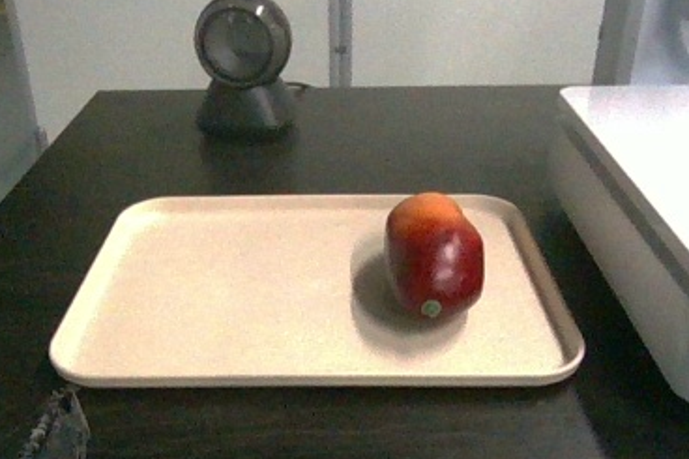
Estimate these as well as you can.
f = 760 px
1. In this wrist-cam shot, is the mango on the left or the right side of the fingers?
Right.
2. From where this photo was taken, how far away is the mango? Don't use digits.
Forty-three centimetres.
